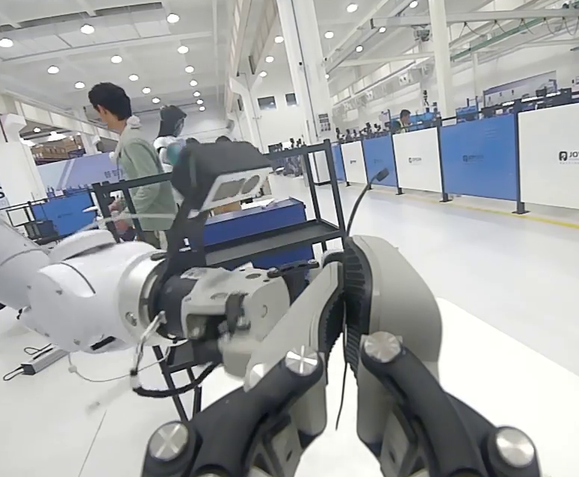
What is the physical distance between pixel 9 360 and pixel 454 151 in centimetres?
474.9

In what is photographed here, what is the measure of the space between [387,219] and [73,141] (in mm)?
5492

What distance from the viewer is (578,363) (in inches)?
53.03

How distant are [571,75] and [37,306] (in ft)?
20.98

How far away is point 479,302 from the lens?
2011 mm

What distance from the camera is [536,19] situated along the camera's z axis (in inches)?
192.36

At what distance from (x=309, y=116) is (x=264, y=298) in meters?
4.49

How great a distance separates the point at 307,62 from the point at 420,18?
2.39 m

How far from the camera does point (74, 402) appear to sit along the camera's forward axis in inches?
85.52

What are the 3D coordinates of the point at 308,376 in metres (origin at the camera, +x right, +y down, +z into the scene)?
(0.006, 0.033, 0.082)

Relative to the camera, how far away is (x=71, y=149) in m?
6.40

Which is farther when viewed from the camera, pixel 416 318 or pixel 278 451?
pixel 416 318

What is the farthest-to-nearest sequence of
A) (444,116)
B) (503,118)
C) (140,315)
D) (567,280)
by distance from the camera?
(444,116)
(503,118)
(567,280)
(140,315)

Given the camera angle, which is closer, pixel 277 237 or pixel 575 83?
pixel 277 237

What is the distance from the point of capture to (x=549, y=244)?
2520 millimetres

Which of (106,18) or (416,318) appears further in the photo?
(106,18)

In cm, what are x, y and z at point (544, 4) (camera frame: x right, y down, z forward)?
(384.6, -356.4, 500.3)

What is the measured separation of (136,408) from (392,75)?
5.54 meters

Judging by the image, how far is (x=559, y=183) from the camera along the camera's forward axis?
2.83m

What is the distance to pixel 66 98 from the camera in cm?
652.3

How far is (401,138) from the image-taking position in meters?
4.92

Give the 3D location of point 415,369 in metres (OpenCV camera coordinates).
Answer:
(0.031, 0.031, 0.079)

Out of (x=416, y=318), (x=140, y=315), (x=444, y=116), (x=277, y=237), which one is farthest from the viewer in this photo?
(x=444, y=116)
